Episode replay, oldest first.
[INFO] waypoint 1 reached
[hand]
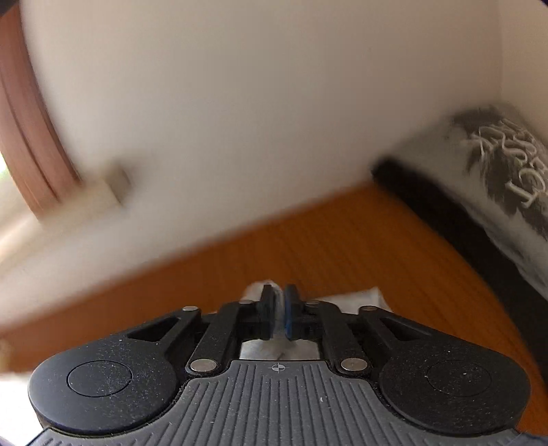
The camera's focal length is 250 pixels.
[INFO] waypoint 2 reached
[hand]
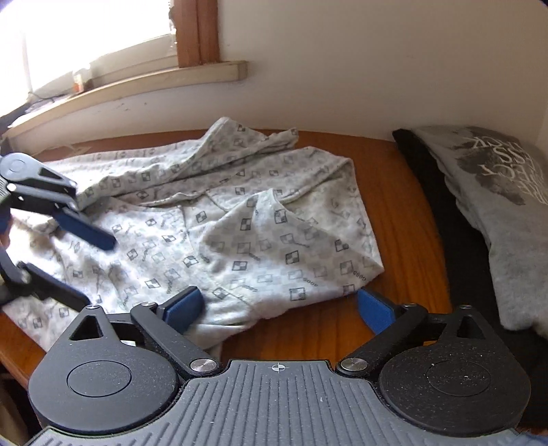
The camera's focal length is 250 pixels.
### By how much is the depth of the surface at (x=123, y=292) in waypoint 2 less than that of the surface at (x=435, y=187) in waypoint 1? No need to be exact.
5 cm

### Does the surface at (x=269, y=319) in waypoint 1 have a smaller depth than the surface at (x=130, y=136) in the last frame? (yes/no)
Yes

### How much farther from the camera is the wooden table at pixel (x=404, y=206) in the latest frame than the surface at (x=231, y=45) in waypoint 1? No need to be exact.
9 cm

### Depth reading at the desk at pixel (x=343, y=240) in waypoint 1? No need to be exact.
21 cm

